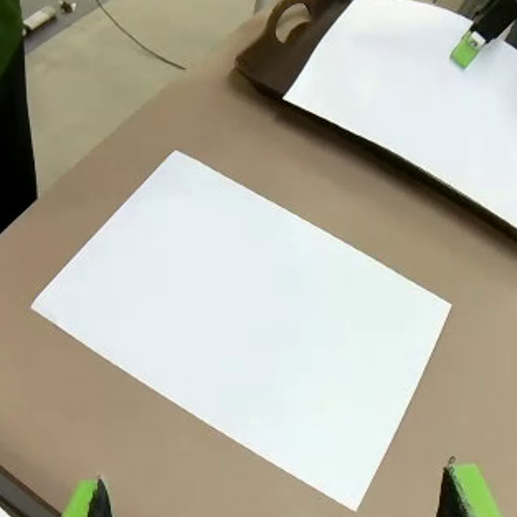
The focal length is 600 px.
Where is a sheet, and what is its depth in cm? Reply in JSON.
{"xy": [291, 342], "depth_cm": 47.7}
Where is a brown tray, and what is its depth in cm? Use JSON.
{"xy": [270, 63], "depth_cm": 63.4}
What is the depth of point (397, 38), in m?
0.623
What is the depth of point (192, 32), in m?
2.034
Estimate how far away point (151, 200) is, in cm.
52.3
